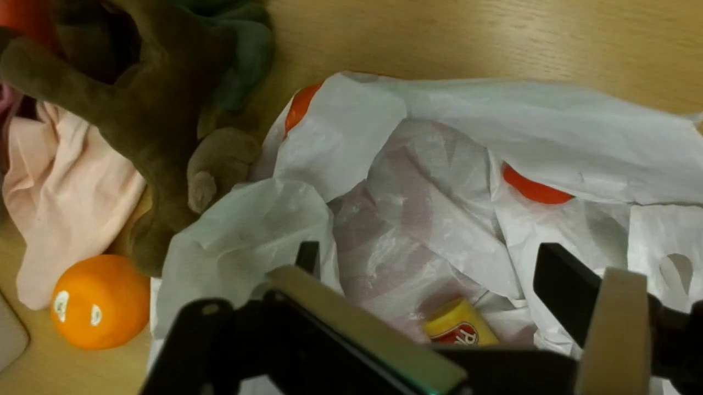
Q: More than 300 millimetres between the camera and the open white plastic bag at 511,126?
a. No
b. Yes
A: a.
Q: Of the spot at 167,377 and the spot at 148,310, which has the smaller depth?
a. the spot at 167,377
b. the spot at 148,310
A: a.
Q: Let me know the depth of the spot at 312,141.
a. 153 millimetres
b. 256 millimetres
A: b.
Q: What is the depth value of the spot at 123,114?
a. 389 millimetres
b. 243 millimetres
A: b.
Q: What is the true 3D distance from the spot at 167,377 to the spot at 155,103?
a. 99 millimetres
b. 216 millimetres
A: b.
Q: Please verify whether the lens is less than 660 millimetres from the spot at 461,336.
a. Yes
b. No
A: a.
Q: How far does the spot at 155,103 lie from the point of view of this shot?
a. 252 millimetres
b. 150 millimetres
A: a.
Q: Compute the norm of the vector from the spot at 461,336 to the open white plastic bag at 511,126.
a. 82 millimetres
b. 146 millimetres
A: b.
